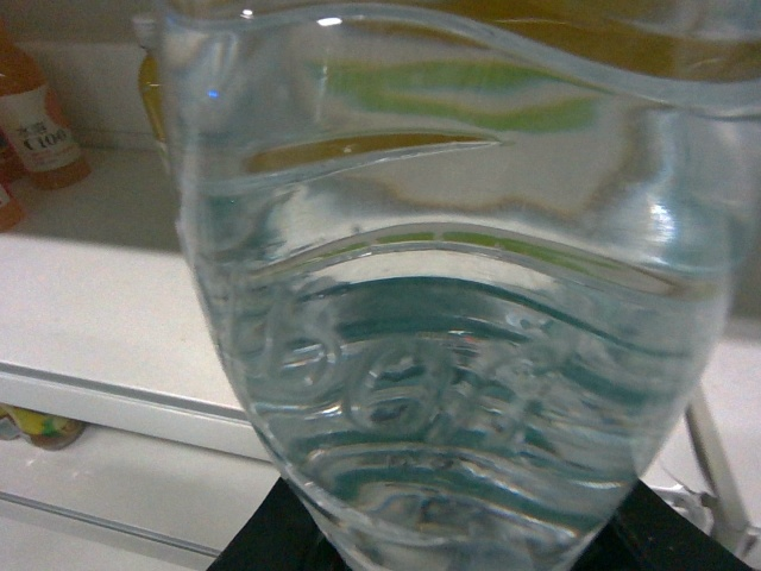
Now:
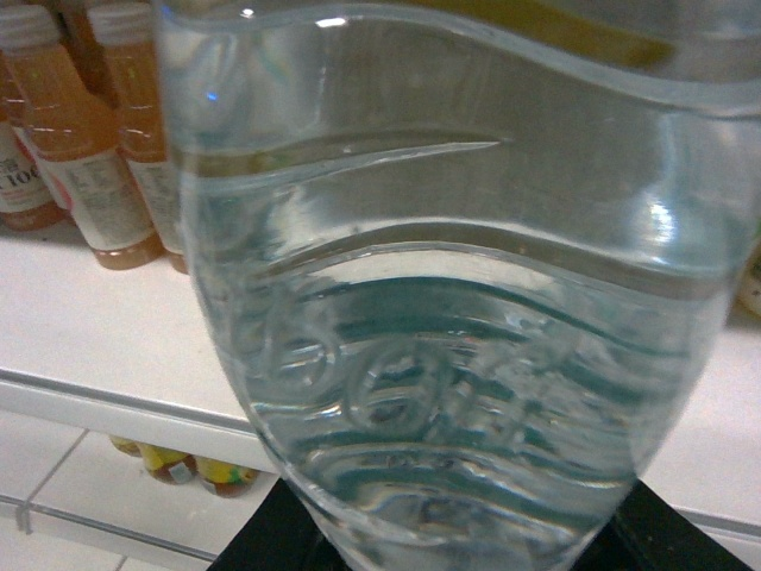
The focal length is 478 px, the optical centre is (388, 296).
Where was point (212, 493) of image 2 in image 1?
[43, 442]
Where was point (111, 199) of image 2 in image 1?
out of view
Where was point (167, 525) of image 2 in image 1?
out of view
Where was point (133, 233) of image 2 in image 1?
out of view
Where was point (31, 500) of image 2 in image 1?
out of view
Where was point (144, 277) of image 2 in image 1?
out of view
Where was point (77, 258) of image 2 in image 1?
out of view
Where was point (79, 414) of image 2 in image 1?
out of view
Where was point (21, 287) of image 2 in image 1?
out of view
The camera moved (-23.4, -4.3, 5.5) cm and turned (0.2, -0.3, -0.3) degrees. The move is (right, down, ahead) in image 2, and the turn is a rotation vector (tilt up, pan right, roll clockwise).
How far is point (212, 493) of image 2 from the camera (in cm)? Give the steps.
Same point in image 1: (43, 442)
Lens distortion: small
Without the rotation = (43, 442) rotated by (-0.2, 0.3, 0.3) degrees = (46, 441)
Shift in x = 46 − 212 = -166 px
Pixels from centre = 46 − 388 = -342 px
Depth = (focal length × move right − pixels from centre × move ahead) ÷ shift = (478 × (-23.4) − (-342) × 5.5) ÷ (-166) = (-11185.2 − (-1881)) ÷ (-166) = -9304.2 ÷ (-166) = 56.0 cm
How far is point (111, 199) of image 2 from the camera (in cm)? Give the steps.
Same point in image 1: out of view, so can't triangulate
Depth ≈ 39.1 cm
